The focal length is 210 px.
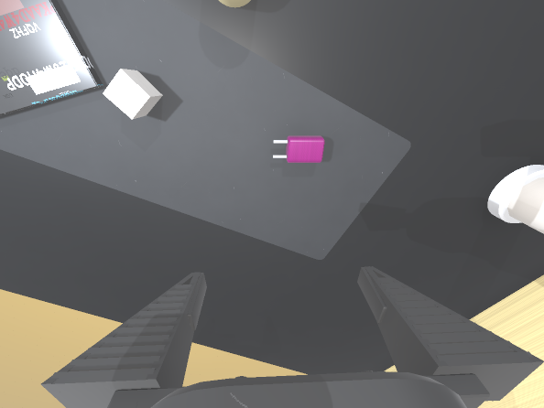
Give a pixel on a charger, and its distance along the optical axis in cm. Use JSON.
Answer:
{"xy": [302, 149], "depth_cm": 25.8}

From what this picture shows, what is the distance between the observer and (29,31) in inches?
7.69

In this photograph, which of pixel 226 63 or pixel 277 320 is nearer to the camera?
pixel 226 63

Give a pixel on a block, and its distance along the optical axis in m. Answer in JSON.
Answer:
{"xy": [132, 93], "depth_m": 0.208}

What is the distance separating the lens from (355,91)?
250 mm

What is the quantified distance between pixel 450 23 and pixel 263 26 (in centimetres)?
19.6

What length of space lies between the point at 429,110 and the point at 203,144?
0.285 metres

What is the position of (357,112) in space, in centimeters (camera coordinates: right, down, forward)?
(10.4, -11.3, 26.2)

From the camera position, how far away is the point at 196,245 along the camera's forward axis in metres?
0.349

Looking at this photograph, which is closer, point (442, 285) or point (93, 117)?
point (93, 117)

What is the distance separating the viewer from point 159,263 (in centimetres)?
36.4

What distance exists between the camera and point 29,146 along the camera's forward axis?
25.6cm

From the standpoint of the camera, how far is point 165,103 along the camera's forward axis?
243 mm

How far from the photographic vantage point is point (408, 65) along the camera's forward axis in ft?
0.791

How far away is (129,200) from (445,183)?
46.2 cm

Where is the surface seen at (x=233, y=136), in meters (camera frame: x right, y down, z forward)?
(-0.049, -0.086, 0.267)

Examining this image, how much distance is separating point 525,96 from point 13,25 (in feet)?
1.844

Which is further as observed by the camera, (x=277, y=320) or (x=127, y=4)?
(x=277, y=320)

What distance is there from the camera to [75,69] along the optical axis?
0.213m
